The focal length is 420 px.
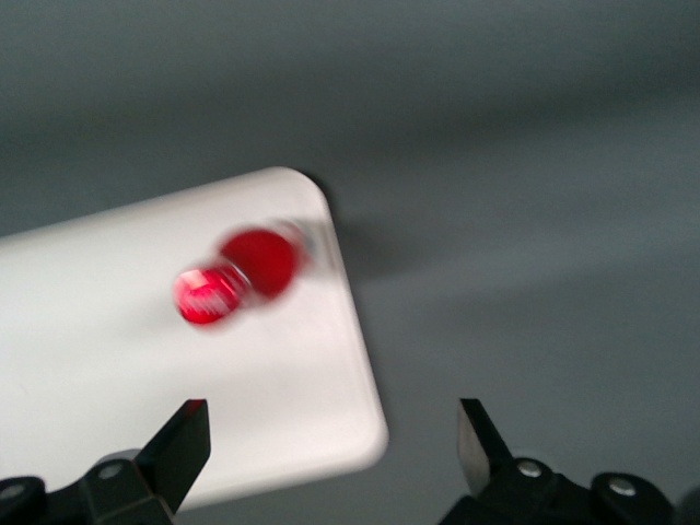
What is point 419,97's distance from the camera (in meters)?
0.338

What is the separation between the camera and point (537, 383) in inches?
14.75

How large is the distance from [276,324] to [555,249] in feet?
0.808

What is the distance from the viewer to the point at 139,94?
33.5 cm

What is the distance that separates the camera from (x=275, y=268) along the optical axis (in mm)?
255

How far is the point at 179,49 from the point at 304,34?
10.0 centimetres

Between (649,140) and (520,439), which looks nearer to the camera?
(649,140)

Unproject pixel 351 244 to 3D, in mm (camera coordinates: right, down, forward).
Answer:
(-3, -16, 355)

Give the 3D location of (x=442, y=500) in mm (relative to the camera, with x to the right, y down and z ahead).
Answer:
(82, 223, 392)

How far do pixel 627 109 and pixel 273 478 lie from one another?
0.441m

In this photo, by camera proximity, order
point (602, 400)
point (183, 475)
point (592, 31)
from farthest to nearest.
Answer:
point (602, 400), point (592, 31), point (183, 475)

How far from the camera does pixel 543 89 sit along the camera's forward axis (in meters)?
0.338

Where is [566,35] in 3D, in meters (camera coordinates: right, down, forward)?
(0.168, -0.181, 0.332)

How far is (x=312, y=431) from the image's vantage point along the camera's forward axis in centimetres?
37.7

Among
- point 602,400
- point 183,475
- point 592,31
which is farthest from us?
point 602,400

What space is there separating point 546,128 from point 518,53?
0.064 meters

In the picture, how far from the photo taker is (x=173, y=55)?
33.2cm

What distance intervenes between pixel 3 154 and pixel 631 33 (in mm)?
516

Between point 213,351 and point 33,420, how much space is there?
17.7 centimetres

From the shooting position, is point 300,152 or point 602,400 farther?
point 602,400

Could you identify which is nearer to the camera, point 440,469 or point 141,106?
point 141,106

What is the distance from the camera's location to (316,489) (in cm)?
38.9

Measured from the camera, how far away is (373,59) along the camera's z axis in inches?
13.14
